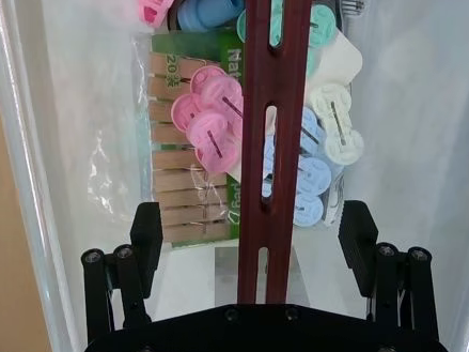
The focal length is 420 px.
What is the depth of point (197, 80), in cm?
28.8
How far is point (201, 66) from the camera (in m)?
0.288
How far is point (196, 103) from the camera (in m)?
0.284
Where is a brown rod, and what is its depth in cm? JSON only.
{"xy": [275, 70], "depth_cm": 13.8}
